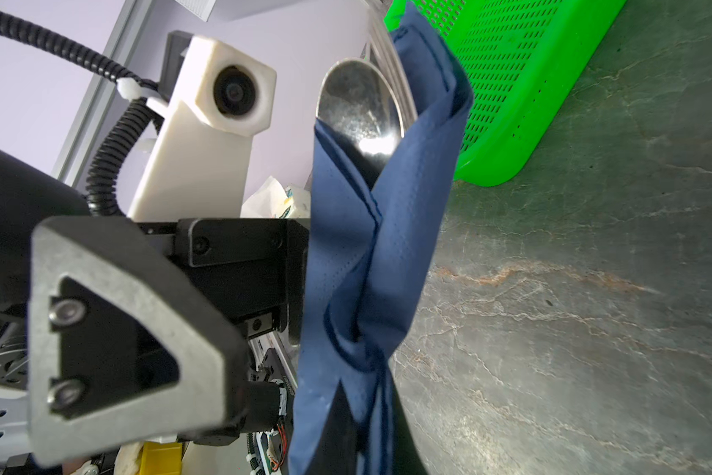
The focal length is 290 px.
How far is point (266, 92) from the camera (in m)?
0.137
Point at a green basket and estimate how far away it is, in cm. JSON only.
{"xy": [523, 28], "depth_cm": 32.3}
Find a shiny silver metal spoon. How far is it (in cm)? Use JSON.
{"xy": [360, 108], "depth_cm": 9.8}
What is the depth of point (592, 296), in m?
0.206
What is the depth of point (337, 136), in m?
0.100
